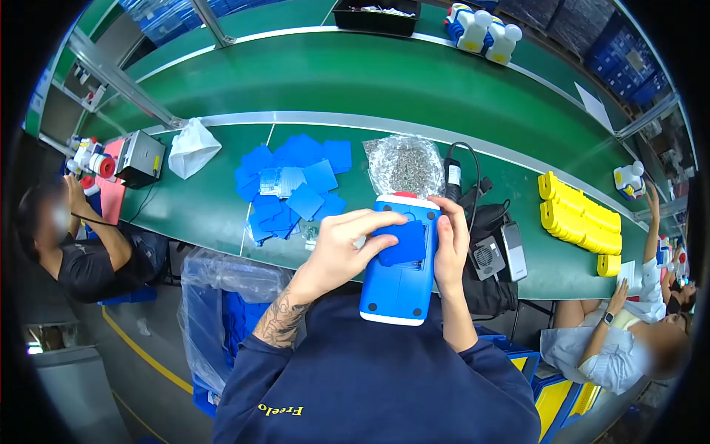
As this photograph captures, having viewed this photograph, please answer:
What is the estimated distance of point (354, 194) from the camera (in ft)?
1.573

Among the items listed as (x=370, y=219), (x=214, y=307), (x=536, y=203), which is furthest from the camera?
(x=214, y=307)

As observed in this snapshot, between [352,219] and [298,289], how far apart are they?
108 millimetres

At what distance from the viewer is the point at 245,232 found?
0.481m

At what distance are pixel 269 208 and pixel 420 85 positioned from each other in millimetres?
624

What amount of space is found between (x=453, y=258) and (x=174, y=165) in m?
0.689

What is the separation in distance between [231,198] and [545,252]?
0.810 m

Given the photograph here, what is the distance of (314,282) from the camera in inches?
9.69

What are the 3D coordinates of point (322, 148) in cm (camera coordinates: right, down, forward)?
(-7.5, -18.2, 49.4)

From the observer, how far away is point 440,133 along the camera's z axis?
1.492ft

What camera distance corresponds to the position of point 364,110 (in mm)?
715

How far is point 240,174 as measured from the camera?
19.39 inches

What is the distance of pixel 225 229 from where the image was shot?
19.11 inches

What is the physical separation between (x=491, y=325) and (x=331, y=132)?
122.9 cm

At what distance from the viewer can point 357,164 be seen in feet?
1.615

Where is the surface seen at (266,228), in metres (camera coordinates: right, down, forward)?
(-0.196, 0.000, 0.472)

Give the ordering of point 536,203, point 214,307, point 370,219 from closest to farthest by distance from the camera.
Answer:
point 370,219, point 536,203, point 214,307

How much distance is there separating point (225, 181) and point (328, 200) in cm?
27.4

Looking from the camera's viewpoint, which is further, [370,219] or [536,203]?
[536,203]

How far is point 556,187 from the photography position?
1.348 ft

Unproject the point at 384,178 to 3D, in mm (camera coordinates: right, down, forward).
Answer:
(59, -105, 465)

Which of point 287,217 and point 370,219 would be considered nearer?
point 370,219
